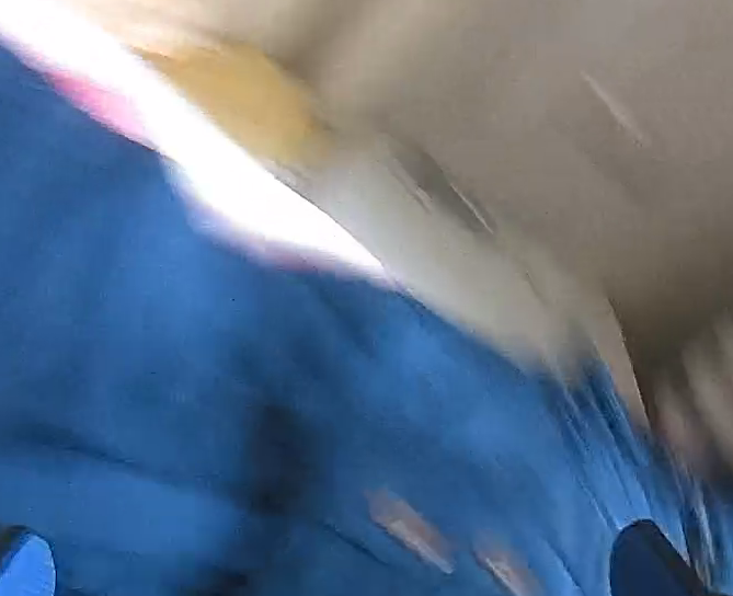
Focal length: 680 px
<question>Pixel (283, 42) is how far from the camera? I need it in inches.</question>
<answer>about 35.3 in</answer>
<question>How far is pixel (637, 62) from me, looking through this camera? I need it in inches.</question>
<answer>about 34.7 in</answer>
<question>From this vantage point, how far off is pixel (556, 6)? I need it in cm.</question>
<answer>about 85.6 cm</answer>
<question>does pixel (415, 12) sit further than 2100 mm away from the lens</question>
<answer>nope</answer>
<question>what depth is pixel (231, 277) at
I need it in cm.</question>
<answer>about 22.1 cm</answer>
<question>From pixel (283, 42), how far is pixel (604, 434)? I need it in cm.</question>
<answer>about 74.6 cm</answer>
